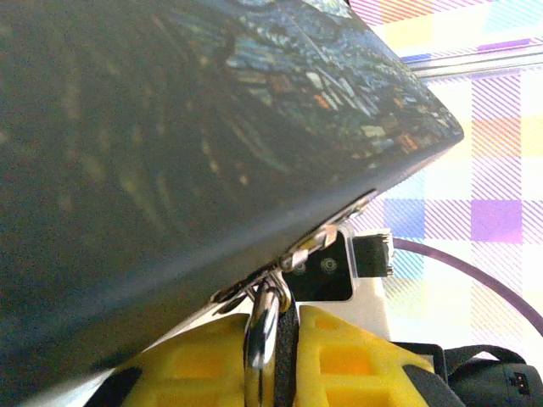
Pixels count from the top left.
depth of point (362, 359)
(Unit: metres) 0.070
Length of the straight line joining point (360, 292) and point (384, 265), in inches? 0.8
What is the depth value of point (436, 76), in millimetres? 752
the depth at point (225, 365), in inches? 2.5
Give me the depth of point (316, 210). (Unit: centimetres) 6.6
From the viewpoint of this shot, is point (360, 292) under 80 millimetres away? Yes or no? no
